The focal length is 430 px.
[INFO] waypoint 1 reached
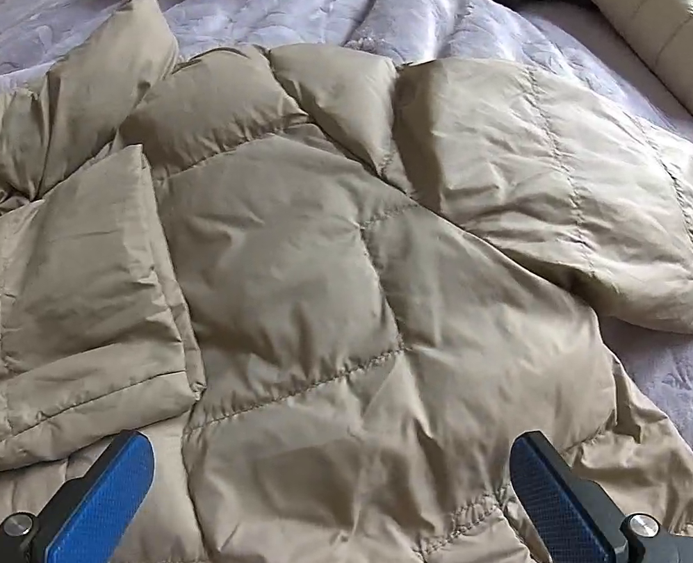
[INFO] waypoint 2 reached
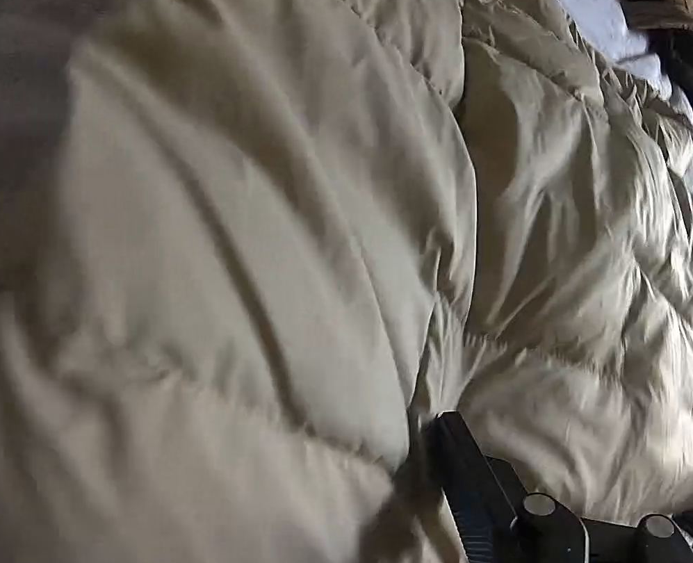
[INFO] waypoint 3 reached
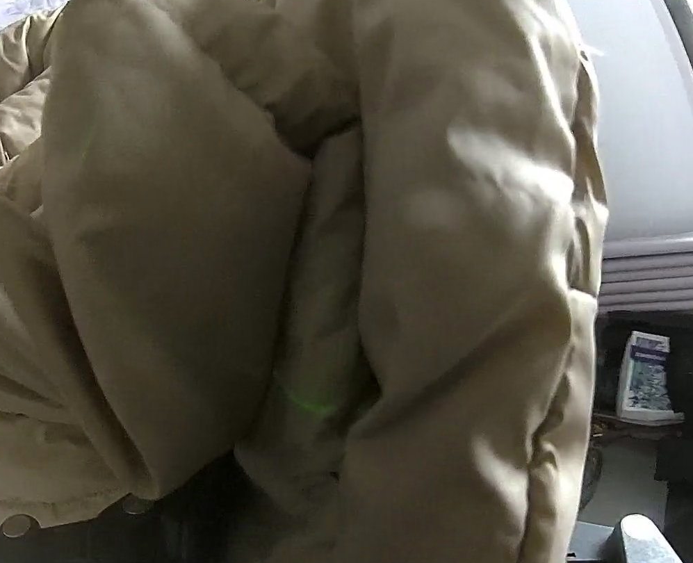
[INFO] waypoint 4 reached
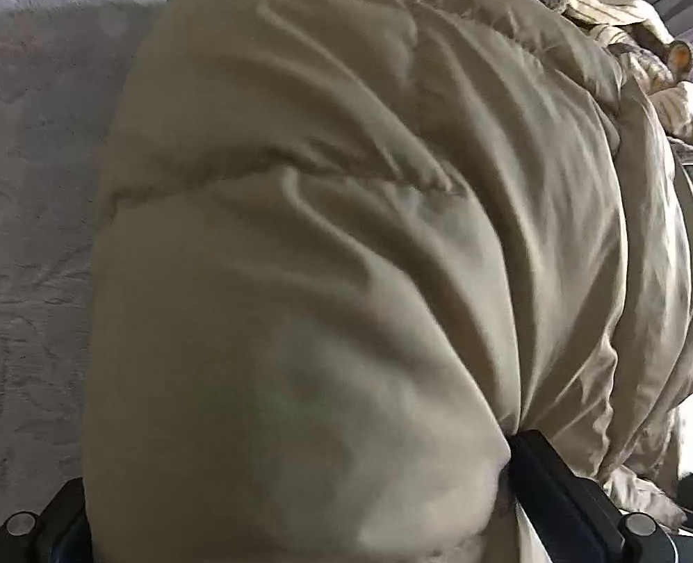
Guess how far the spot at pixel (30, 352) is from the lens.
around 11.4 centimetres
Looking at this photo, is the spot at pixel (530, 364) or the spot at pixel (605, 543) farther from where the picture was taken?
the spot at pixel (530, 364)
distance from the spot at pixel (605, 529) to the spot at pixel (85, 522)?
around 10.6 centimetres
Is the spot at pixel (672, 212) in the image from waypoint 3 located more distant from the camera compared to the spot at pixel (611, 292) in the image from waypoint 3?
no
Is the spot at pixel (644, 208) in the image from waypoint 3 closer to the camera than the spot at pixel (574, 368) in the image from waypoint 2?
no
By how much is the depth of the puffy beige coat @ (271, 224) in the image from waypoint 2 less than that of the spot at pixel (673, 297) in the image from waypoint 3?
70.3 centimetres
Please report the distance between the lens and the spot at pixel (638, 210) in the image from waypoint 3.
around 85.0 centimetres
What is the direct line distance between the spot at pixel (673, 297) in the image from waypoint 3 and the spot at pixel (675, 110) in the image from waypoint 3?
around 41.9 centimetres
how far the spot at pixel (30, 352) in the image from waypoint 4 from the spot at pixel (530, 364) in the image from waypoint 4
around 15.1 centimetres
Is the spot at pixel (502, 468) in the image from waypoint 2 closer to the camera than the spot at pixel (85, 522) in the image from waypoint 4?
no
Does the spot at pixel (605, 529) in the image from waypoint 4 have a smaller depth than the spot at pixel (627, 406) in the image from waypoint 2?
yes
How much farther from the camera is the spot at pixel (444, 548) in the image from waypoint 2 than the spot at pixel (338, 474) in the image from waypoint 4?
3.3 centimetres
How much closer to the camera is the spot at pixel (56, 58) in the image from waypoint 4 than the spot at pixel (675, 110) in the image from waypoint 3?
50.7 centimetres
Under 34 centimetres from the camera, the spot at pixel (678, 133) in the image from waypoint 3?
no
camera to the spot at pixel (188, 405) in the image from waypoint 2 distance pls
around 6.7 centimetres
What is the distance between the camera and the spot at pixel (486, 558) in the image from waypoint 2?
around 6.7 centimetres
